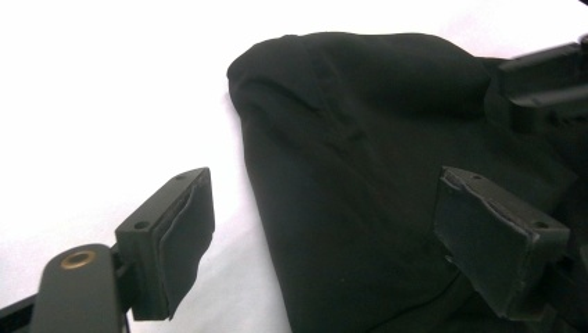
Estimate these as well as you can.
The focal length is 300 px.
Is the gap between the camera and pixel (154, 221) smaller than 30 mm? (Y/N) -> N.
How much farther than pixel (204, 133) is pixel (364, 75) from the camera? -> Looks like 30 mm.
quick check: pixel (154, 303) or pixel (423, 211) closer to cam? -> Pixel (154, 303) is closest.
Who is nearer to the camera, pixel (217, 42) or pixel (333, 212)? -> Pixel (333, 212), by the look of it.
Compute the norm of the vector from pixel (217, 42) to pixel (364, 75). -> That's roughly 104 mm.
